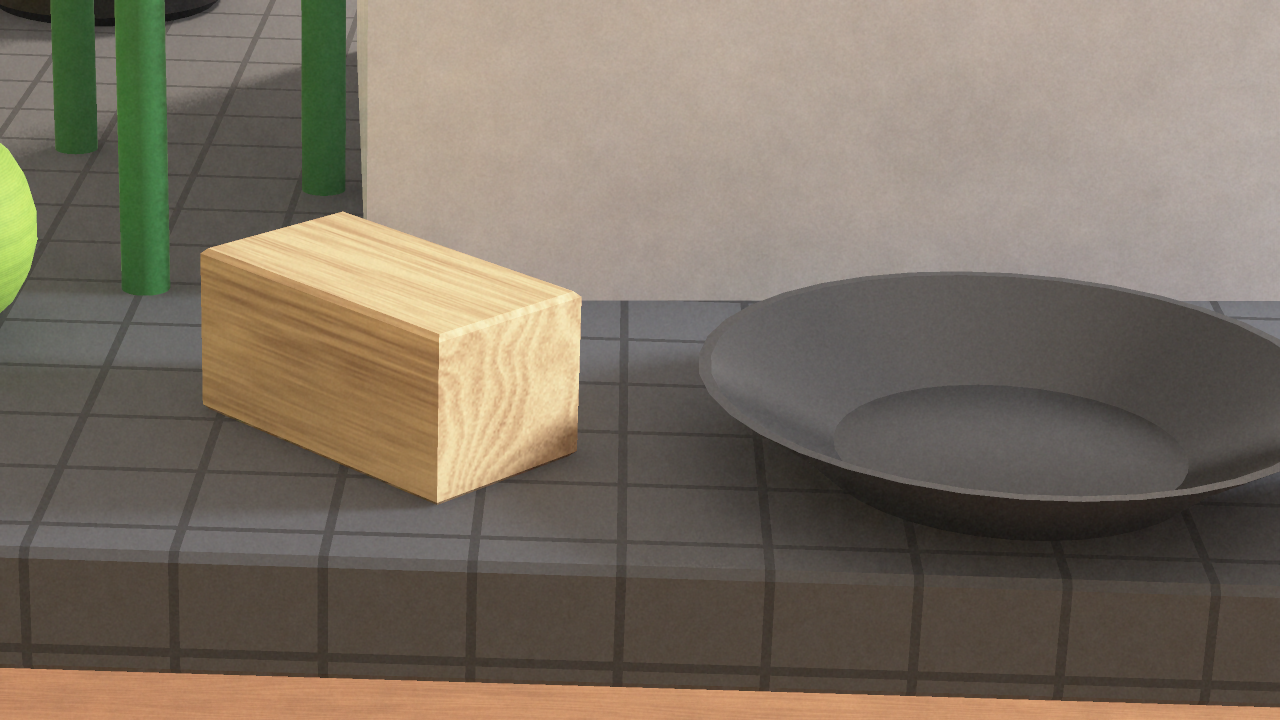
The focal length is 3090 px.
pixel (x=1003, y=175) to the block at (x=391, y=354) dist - 214 mm
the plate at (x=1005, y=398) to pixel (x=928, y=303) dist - 38 mm
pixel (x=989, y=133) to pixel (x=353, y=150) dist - 226 mm
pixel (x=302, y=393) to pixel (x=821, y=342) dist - 135 mm
